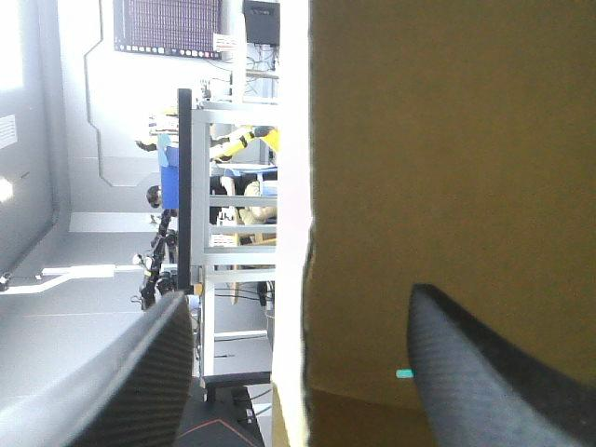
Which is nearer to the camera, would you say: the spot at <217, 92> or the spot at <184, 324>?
The spot at <184, 324>, I think.
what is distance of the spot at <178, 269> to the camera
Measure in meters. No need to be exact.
2.0 m from the camera.
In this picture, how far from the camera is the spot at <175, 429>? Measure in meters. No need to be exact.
About 0.1 m.
